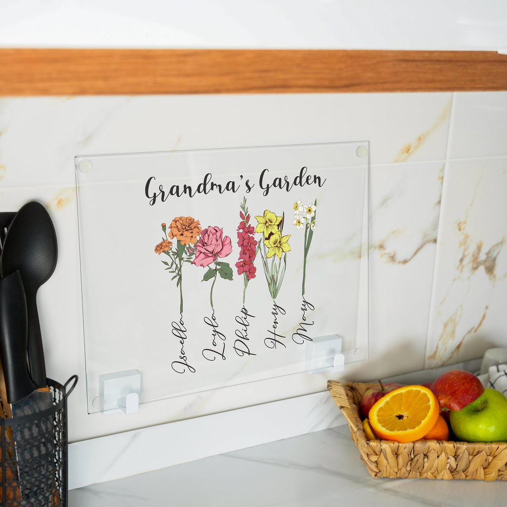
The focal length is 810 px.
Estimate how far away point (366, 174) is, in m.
1.018
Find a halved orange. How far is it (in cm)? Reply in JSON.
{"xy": [404, 414], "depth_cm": 97.1}
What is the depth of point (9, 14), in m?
0.551
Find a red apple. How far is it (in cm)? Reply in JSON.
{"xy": [457, 389], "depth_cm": 99.5}
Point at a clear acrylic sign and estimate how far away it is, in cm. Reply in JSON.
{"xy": [221, 262], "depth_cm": 96.9}
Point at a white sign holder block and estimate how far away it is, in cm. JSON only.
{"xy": [120, 392], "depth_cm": 94.9}
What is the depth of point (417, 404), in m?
0.972
